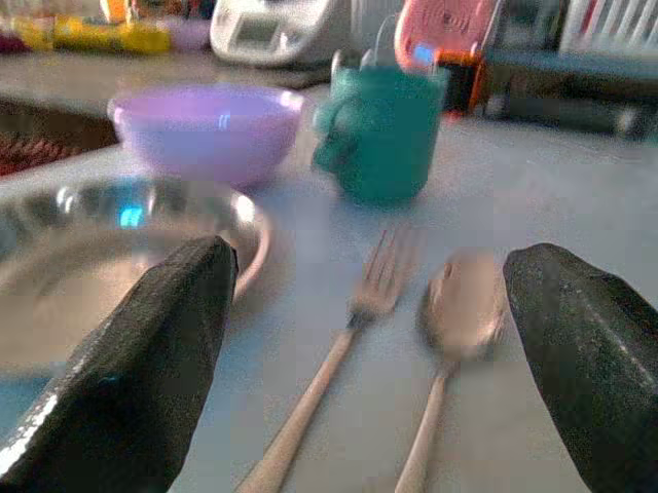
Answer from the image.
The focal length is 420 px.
Q1. Find a fork and give the pixel. If something is missing from the image, reply N/A.
A1. (350, 329)

